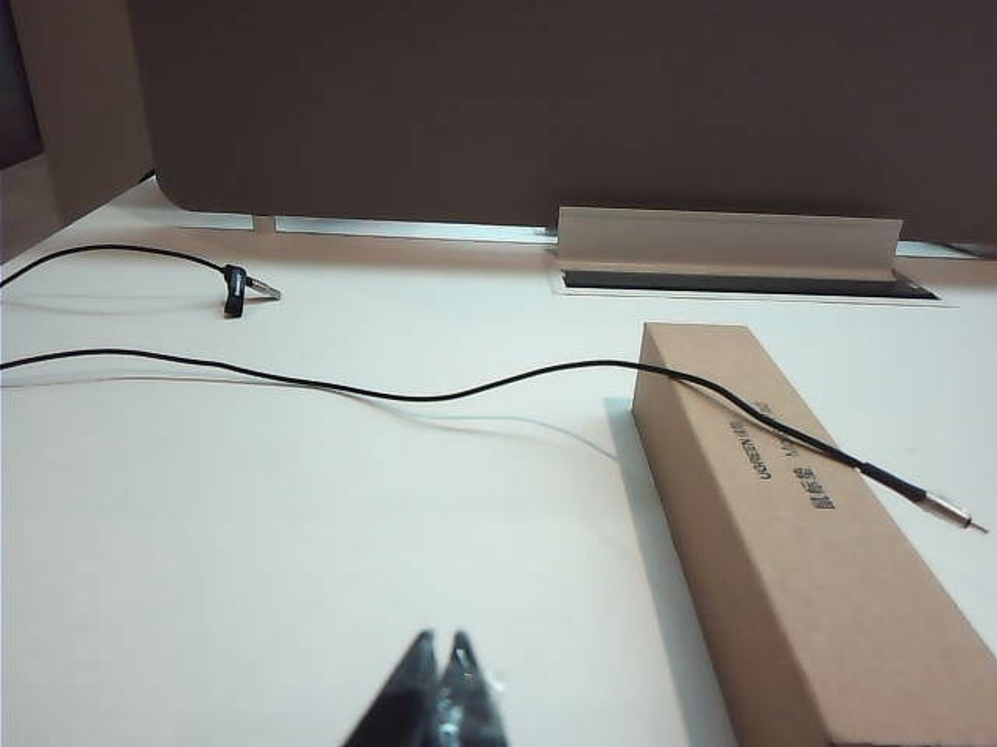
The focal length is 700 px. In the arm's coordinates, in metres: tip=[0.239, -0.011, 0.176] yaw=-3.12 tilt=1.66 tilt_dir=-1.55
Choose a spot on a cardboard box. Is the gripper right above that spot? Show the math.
Cardboard box: pixel (809, 545)
Spot straight below the gripper: below the picture
Error right in the picture ≈ 0.122 m
Error up in the picture ≈ 0.145 m
Picture right, in the arm's axes = (cos(yaw), sin(yaw)) = (cos(-3.12), sin(-3.12)) = (-1.000, -0.022)
Picture up, in the arm's axes = (-sin(yaw), cos(yaw)) = (0.022, -1.000)
Move = error right * picture right + error up * picture up = 0.122 * (-1.000, -0.022) + 0.145 * (0.022, -1.000) = (-0.119, -0.148) m
Goal = tip + move = (0.239, -0.011) + (-0.119, -0.148) = (0.120, -0.159) m
Distance to move = sqrt((-0.119)^2 + (-0.148)^2) = 0.190 m
Lined up (within 0.02 m)? 0.190 >= 0.02, so no
